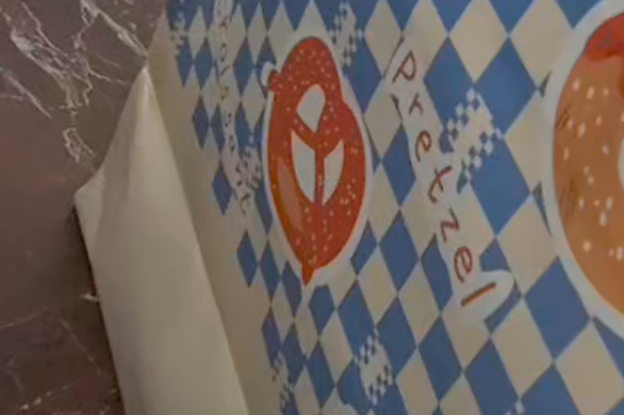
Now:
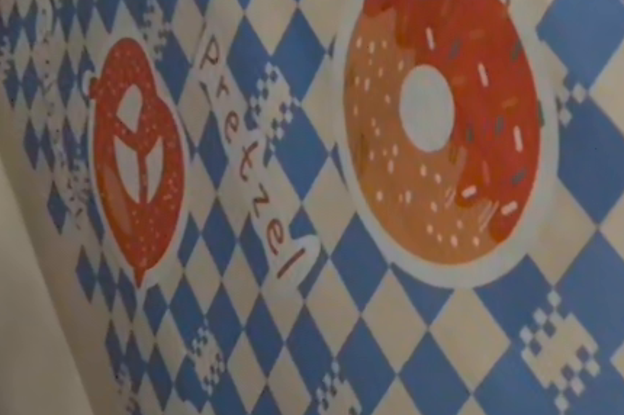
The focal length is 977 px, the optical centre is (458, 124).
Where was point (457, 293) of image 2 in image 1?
out of view
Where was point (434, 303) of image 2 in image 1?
out of view
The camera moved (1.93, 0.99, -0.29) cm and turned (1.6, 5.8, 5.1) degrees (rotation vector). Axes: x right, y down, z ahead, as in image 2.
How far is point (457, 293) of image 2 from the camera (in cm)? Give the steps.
Match in image 1: out of view, so can't triangulate
Depth ≈ 14.8 cm
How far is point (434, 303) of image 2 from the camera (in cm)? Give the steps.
Match in image 1: out of view, so can't triangulate
Depth ≈ 15.1 cm
